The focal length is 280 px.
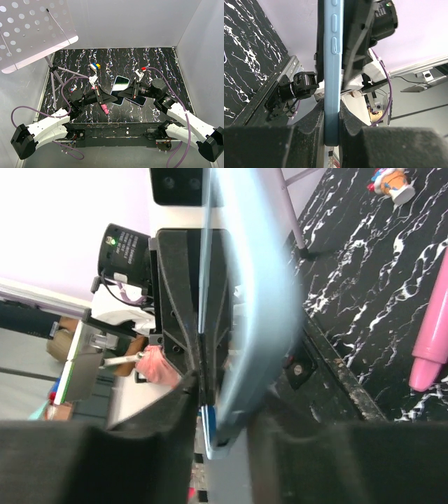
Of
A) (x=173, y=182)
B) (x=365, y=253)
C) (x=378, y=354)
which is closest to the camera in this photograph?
(x=173, y=182)

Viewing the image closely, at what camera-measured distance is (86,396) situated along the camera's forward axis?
1.008 m

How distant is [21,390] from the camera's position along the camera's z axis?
2.592 metres

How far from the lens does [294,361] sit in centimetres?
53.8

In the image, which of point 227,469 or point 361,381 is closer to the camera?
point 361,381

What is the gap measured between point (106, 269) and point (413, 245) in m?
0.394

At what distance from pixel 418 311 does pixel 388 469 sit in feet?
1.273

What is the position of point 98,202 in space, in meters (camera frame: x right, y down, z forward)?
(-0.288, -0.311, 0.621)

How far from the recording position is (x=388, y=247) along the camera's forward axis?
0.407 m

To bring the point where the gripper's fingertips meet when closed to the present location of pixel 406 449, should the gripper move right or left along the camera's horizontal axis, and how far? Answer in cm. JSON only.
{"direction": "right", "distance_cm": 2.3}

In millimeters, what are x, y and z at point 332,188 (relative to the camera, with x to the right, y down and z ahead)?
(226, -315, 570)

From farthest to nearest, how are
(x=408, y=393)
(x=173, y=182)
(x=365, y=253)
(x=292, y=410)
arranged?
1. (x=365, y=253)
2. (x=408, y=393)
3. (x=173, y=182)
4. (x=292, y=410)

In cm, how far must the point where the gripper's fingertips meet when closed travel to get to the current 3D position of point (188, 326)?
4.7

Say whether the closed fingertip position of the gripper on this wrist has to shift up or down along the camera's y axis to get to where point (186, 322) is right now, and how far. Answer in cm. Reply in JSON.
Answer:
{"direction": "up", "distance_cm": 3.1}

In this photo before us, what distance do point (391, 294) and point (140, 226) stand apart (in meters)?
0.564

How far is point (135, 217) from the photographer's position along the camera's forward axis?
65.2cm

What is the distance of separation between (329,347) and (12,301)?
772mm

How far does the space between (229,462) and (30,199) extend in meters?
0.755

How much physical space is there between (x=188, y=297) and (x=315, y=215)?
0.532 m

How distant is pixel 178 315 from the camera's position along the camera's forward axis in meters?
0.182

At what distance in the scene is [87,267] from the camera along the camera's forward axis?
0.710 meters

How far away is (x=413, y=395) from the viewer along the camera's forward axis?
12.68 inches

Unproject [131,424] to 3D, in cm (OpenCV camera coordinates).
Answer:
(-2.5, 2.3, 7.3)

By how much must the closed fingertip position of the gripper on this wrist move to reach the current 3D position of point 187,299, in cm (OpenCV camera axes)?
(-2.4, -4.6, 3.7)

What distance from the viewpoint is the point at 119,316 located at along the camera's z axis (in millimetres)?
479

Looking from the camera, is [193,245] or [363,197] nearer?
[193,245]

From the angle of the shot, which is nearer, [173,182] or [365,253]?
[173,182]
